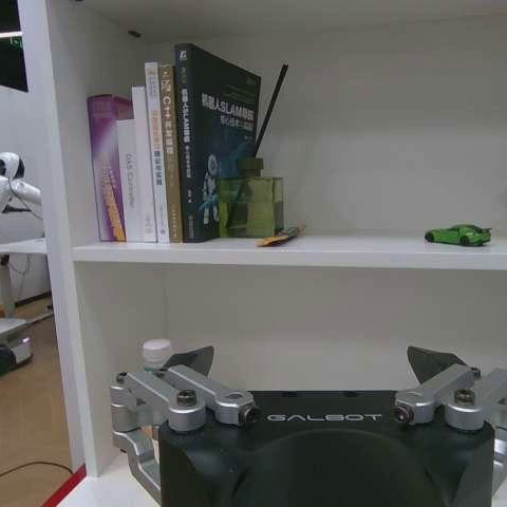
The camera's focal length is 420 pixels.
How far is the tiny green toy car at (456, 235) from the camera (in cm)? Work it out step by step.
Physical span ≈ 7.9 cm
Opposite edges: (425, 235), (490, 235)
Span in pixels = 490 − 425 = 65 px
Depth = focal length × physical span ÷ span in pixels = 420 × 7.9 ÷ 65 = 51.0 cm
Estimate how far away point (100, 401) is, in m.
0.618
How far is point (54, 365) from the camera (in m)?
2.733
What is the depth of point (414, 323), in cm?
71.8
